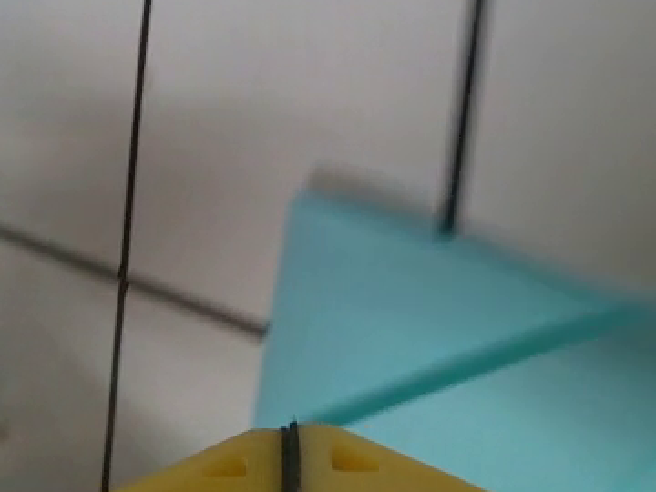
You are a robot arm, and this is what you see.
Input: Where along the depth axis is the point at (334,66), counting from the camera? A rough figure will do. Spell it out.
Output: Fifteen centimetres
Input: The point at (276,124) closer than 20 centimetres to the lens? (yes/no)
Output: Yes
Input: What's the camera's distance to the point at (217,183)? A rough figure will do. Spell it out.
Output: Eighteen centimetres
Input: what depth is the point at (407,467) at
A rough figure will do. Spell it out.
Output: Eight centimetres
